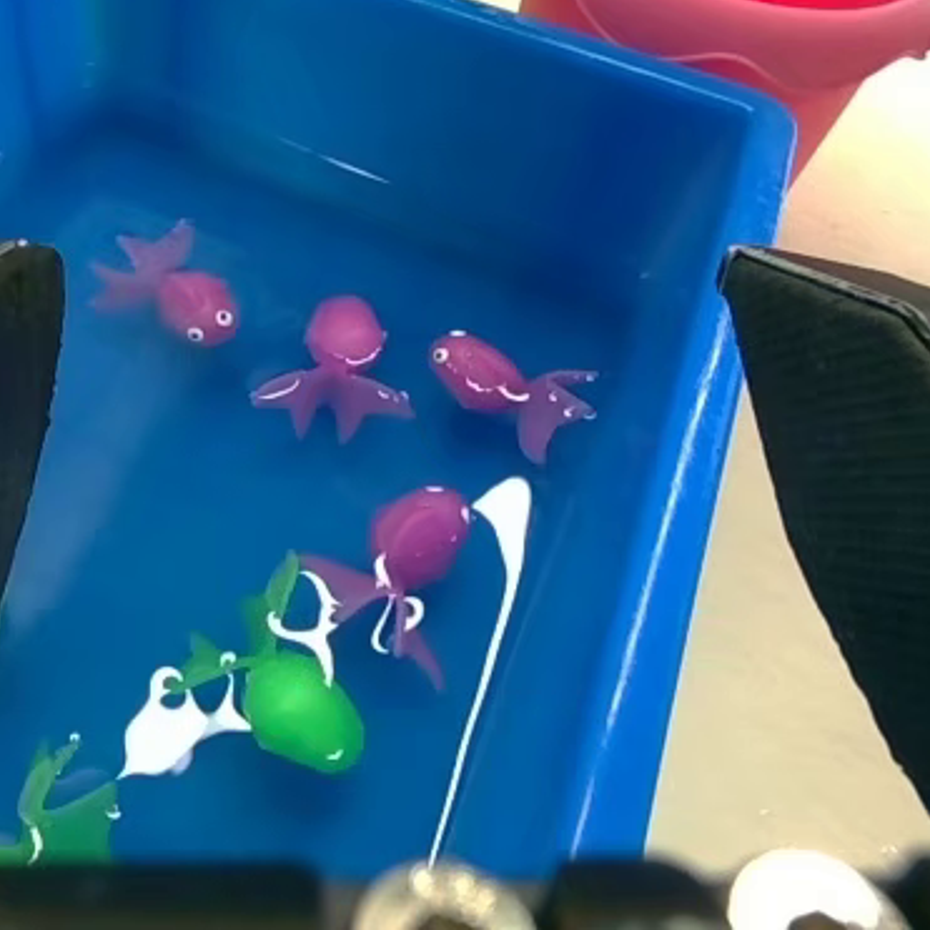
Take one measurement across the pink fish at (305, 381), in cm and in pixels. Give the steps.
Real size ≈ 3.0 cm
Edge pixels: (255, 401), (377, 355)
Size in pixels = √((377 − 255)² + (401 − 355)²) = 130 px
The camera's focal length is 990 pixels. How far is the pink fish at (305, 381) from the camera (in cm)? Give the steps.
Depth = focal length × real size / size in pixels = 990 × 3.0 / 130 = 22.8 cm
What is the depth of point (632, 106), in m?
0.229
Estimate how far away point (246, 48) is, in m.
0.255
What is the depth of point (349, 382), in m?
0.227
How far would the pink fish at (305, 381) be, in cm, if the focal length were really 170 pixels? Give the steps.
Depth = focal length × real size / size in pixels = 170 × 3.0 / 130 = 3.9 cm
